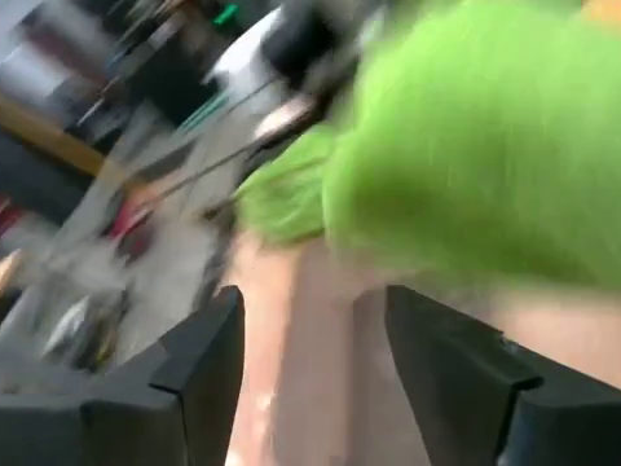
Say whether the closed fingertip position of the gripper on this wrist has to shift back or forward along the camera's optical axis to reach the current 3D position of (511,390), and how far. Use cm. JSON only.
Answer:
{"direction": "back", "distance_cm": 5.0}

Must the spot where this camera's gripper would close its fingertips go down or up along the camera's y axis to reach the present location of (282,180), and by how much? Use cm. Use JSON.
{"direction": "up", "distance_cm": 8.3}

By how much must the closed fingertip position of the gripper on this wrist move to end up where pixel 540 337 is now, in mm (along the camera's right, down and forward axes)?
(157, 51, 191)

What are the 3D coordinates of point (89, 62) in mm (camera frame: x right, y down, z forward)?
(-2128, -1643, 3866)

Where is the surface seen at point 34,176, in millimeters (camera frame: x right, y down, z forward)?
(-2471, -505, 3533)

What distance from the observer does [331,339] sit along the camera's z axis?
406mm

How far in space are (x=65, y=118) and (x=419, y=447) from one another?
172.17 inches

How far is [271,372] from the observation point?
0.430 metres

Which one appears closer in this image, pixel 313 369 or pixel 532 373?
pixel 532 373

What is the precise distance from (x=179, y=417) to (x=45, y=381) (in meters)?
2.421

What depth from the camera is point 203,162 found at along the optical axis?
134.34 inches

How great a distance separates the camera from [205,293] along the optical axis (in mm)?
572

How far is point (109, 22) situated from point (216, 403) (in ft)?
14.950

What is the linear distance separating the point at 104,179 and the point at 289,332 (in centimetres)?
406.2

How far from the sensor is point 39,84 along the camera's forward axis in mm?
3612

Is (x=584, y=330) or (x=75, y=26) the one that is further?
(x=75, y=26)

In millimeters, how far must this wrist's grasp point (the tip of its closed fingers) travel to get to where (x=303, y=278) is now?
376

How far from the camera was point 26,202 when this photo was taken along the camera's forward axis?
3.489 m

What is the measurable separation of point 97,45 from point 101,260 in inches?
82.59

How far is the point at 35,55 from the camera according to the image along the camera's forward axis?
3597mm

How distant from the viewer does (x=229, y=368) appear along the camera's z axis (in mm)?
86

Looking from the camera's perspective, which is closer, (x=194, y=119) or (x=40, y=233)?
(x=40, y=233)

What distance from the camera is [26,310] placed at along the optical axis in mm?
2917

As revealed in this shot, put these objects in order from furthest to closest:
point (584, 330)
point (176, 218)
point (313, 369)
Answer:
point (176, 218)
point (313, 369)
point (584, 330)

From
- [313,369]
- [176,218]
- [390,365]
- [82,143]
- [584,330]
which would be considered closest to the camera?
[584,330]

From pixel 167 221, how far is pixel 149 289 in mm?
679

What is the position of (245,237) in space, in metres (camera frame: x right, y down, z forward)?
(-0.098, 0.007, 0.619)
